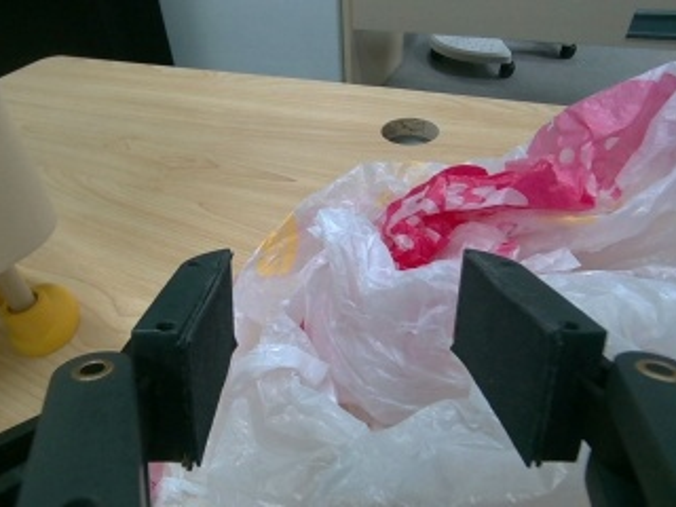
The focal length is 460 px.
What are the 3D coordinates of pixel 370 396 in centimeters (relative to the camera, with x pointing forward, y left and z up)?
(16.2, -1.1, -5.0)

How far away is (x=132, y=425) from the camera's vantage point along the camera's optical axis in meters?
0.053

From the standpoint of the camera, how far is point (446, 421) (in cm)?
14.1

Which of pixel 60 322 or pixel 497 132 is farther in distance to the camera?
pixel 497 132

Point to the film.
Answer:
(495, 191)

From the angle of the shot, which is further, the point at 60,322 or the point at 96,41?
the point at 96,41

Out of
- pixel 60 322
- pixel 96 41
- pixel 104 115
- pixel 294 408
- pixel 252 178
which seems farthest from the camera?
pixel 96 41

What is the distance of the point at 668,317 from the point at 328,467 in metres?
0.106

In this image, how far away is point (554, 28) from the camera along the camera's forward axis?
1.250 m

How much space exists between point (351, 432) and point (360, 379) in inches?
0.72

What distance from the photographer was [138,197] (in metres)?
0.348

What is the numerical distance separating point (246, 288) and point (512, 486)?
15.0 cm

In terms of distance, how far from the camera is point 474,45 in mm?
1796

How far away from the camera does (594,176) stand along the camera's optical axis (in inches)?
8.27

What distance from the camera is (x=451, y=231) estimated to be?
0.615 feet

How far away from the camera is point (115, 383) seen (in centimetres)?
6.1

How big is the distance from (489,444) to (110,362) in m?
0.109

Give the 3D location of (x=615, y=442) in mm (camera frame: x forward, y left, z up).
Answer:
(65, -38, -26)
